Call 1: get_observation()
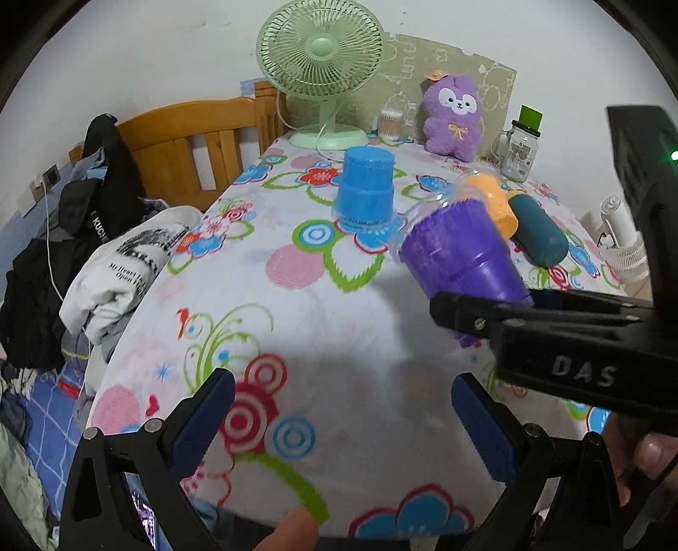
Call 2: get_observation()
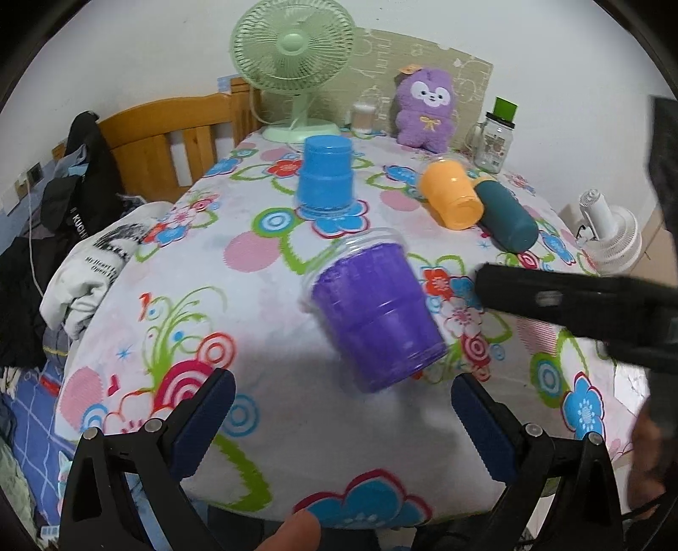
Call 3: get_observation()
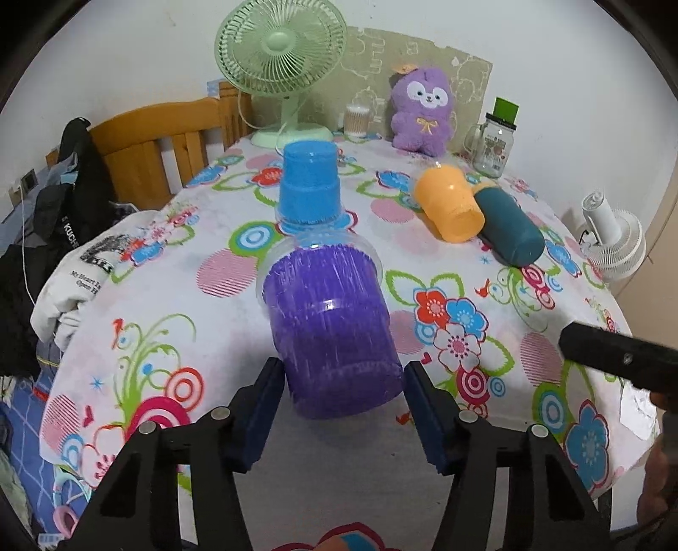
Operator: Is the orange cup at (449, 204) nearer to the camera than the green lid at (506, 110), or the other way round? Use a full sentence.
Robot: In the depth comparison of the green lid at (506, 110) and the orange cup at (449, 204), the closer one is the orange cup.
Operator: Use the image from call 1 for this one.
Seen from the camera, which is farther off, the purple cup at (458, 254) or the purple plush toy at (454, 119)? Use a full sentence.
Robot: In terms of distance to the camera, between the purple cup at (458, 254) and the purple plush toy at (454, 119) the larger belongs to the purple plush toy.
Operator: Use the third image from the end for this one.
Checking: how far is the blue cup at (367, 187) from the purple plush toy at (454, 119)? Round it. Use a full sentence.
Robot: Going straight from the blue cup at (367, 187) to the purple plush toy at (454, 119) covers 15 inches.
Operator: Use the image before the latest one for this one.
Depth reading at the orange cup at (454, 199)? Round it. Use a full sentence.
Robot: The orange cup at (454, 199) is at a depth of 10 inches.
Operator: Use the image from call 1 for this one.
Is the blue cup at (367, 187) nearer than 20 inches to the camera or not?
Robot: Yes
